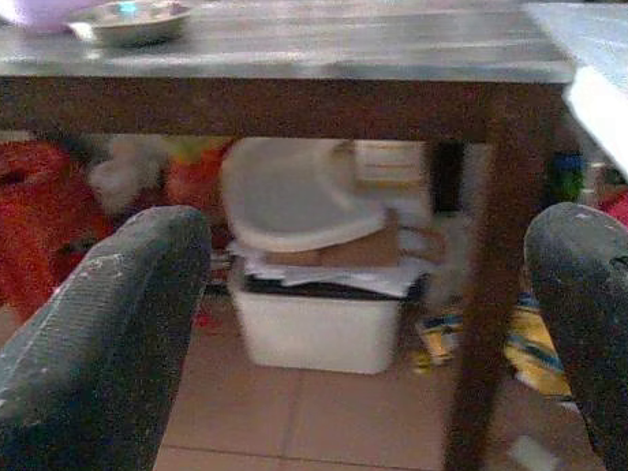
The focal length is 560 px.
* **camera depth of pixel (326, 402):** 104.8 centimetres.
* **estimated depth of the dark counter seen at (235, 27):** 64.7 centimetres.
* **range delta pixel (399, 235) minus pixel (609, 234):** 95.7 centimetres.
